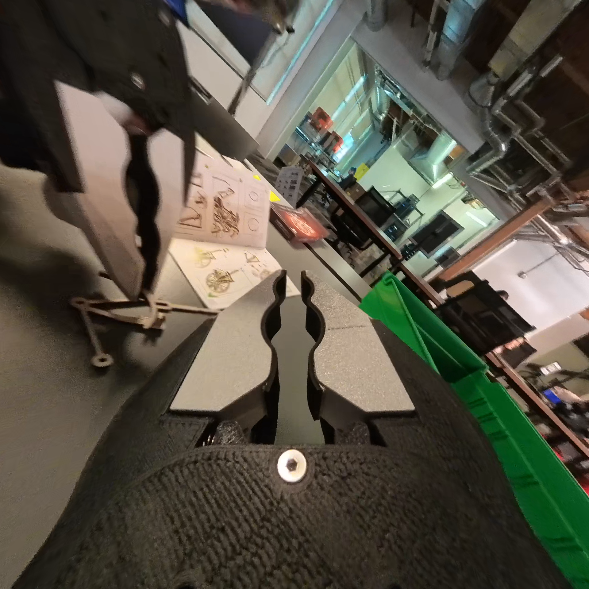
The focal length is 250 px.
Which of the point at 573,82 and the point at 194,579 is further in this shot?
the point at 573,82

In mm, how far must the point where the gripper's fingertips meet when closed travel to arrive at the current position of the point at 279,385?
96

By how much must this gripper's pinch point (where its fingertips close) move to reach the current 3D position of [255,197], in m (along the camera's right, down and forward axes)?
(-0.051, -0.115, 0.174)

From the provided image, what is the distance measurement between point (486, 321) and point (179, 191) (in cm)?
212.6

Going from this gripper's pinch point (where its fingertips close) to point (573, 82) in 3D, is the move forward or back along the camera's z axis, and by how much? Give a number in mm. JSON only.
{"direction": "forward", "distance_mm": 2806}

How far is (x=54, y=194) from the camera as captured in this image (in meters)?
0.132

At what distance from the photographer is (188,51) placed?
3026mm

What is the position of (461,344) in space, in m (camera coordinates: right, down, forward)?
(0.232, 0.069, 0.343)

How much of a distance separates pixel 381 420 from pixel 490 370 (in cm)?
367.9

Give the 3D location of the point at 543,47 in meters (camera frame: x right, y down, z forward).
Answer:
(2.690, -2.670, 2.674)

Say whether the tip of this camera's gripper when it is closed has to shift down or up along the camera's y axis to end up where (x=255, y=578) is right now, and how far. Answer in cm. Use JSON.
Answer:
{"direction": "down", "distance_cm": 5.7}

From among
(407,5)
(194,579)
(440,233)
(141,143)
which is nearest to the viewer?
(194,579)

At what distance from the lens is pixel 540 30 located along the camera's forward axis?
226.8 cm

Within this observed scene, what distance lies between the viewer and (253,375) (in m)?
0.074

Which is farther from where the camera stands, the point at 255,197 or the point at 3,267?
the point at 255,197

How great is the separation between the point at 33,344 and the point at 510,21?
502.8 centimetres

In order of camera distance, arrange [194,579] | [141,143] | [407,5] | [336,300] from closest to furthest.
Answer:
[194,579] < [336,300] < [141,143] < [407,5]

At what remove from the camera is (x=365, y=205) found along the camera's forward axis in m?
3.133

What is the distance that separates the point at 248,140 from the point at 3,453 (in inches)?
27.37

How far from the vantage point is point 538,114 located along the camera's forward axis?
3.333 m

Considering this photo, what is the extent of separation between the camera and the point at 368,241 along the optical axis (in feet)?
10.085

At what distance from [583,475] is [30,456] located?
662.2 centimetres

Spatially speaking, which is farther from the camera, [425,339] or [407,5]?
[407,5]

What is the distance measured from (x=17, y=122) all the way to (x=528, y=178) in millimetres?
5855

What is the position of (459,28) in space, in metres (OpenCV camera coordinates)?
(1.893, -3.056, 2.837)

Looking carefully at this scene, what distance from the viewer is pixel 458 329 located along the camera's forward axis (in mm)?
1847

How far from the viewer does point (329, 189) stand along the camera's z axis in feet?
8.172
